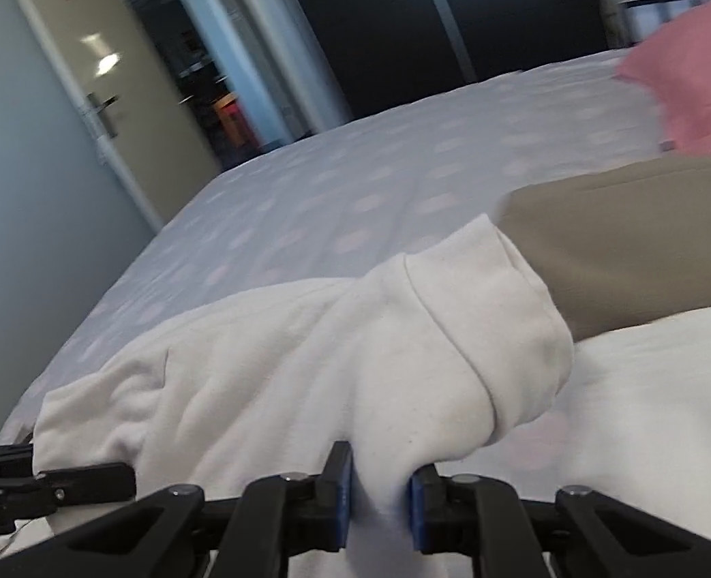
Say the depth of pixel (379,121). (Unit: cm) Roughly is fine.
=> roughly 160 cm
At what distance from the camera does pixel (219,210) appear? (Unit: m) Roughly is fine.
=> roughly 1.54 m
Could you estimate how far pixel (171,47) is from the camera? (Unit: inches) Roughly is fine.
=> roughly 159 in
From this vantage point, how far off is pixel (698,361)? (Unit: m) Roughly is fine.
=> roughly 0.30 m
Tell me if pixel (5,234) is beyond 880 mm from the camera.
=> yes
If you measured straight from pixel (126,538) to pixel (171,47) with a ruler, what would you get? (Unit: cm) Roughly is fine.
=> roughly 484 cm
